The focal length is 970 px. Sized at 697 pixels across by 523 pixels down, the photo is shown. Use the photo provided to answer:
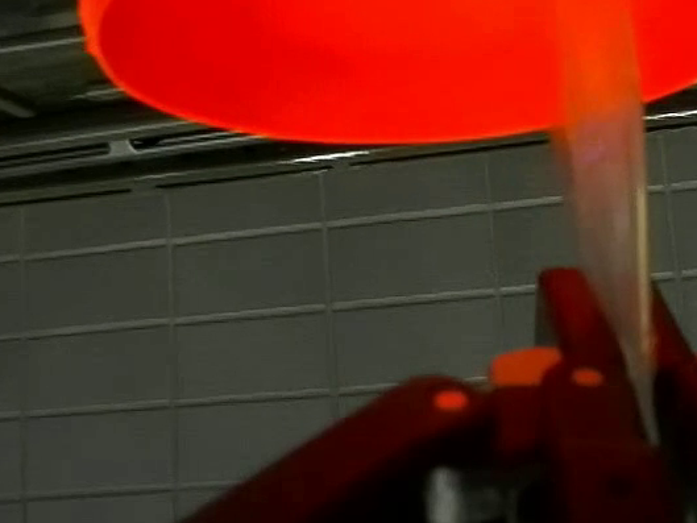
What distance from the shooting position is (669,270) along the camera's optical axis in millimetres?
506

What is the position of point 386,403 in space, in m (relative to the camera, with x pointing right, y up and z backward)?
(0.005, -0.018, -0.120)

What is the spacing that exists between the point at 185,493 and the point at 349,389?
114 millimetres

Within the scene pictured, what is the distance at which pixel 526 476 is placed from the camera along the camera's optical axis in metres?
0.120

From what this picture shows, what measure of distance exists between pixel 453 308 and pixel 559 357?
15.75 inches

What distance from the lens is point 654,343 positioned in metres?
0.138

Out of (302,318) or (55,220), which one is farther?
(55,220)

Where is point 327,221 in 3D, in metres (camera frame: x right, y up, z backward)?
(-0.012, 0.023, -0.564)

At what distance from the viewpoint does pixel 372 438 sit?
112 mm

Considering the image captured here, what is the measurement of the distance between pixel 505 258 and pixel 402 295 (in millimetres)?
62

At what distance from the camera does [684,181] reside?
0.508m

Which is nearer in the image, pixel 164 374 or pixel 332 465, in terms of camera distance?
pixel 332 465

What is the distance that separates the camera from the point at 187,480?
1.865 ft

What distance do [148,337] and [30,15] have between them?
25.8cm

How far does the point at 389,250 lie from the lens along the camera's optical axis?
551 mm

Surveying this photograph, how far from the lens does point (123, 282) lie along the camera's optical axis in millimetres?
596

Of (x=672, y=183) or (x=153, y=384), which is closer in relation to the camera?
(x=672, y=183)

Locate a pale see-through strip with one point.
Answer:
[609,186]
